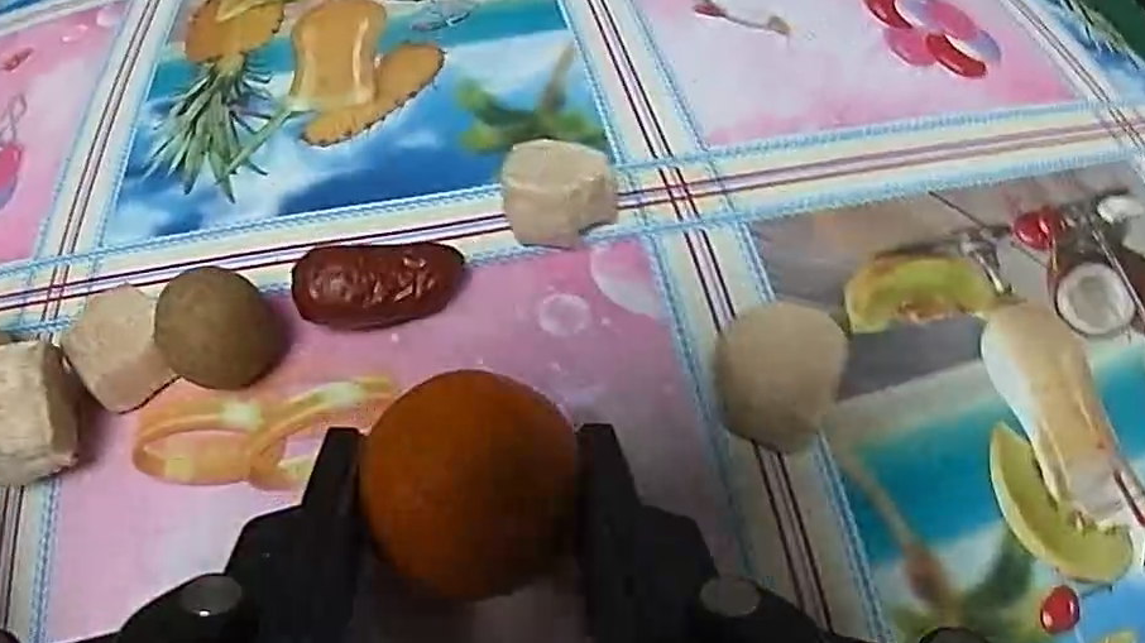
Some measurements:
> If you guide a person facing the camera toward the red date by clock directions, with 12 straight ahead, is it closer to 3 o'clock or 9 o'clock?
3 o'clock
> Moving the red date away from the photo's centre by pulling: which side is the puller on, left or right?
left
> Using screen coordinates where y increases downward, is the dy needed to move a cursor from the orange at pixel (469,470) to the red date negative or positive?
negative
